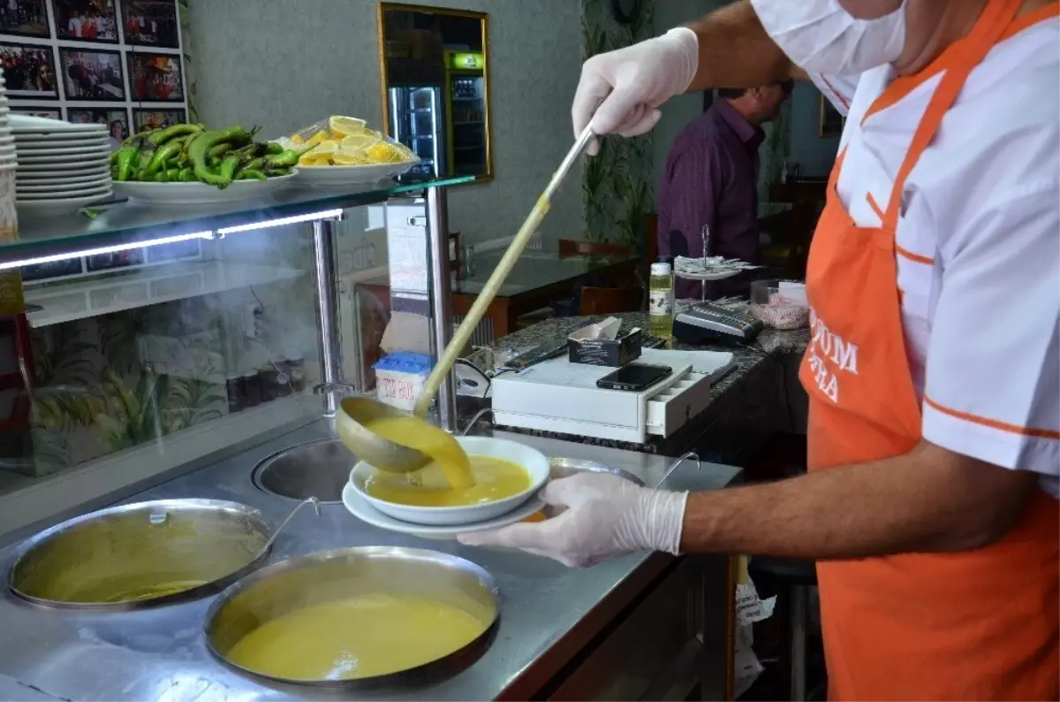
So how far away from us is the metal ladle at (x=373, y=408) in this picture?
Looks like 160.5 cm.
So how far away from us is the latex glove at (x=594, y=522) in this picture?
Looks like 145.8 cm.
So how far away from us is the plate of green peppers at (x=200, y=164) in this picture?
Looks like 157.4 cm.
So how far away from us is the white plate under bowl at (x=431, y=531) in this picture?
Looks like 143.2 cm.
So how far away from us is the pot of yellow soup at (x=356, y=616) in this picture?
Looks like 154.4 cm.
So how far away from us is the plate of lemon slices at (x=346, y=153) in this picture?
Looks like 176.6 cm.
